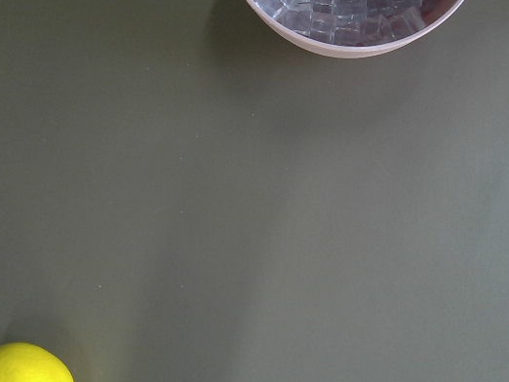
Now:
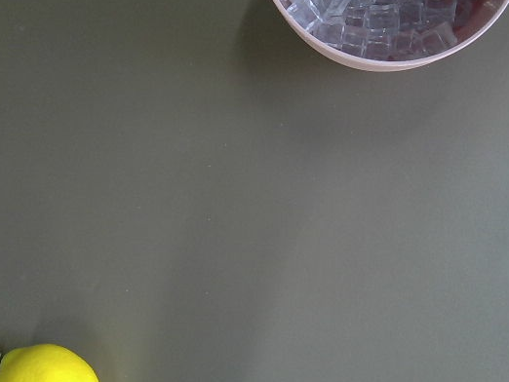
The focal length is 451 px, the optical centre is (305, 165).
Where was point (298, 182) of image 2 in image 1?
[271, 172]
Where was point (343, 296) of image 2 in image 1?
[319, 285]
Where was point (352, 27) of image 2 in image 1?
[320, 14]
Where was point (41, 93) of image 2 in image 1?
[6, 87]
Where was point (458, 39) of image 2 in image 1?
[426, 23]
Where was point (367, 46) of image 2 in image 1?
[335, 32]
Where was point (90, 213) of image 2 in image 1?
[59, 209]
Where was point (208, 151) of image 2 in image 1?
[179, 143]
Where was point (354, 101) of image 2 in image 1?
[326, 89]
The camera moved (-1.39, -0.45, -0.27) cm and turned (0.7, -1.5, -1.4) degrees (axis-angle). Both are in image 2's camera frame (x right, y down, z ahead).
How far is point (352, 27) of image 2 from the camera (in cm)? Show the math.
Same point in image 1: (320, 14)
Lens distortion: small
With the camera's turn undone = (320, 14) rotated by (-0.7, 1.5, 1.4) degrees = (335, 20)
Shift in x = 335 − 352 = -17 px
Pixels from centre = 335 − 305 = 30 px
Depth = (focal length × move right − pixels from centre × move ahead) / shift = (451 × (-1.39) − 30 × (-0.27)) / (-17) = (-626.89 − (-8.1)) / (-17) = -618.79 / (-17) = 36.4 cm
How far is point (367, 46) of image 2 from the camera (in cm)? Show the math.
Same point in image 1: (335, 32)
Lens distortion: small
With the camera's turn undone = (335, 32) rotated by (-0.7, 1.5, 1.4) degrees = (350, 39)
Shift in x = 350 − 367 = -17 px
Pixels from centre = 350 − 305 = 45 px
Depth = (focal length × move right − pixels from centre × move ahead) / shift = (451 × (-1.39) − 45 × (-0.27)) / (-17) = (-626.89 − (-12.15)) / (-17) = -614.74 / (-17) = 36.2 cm
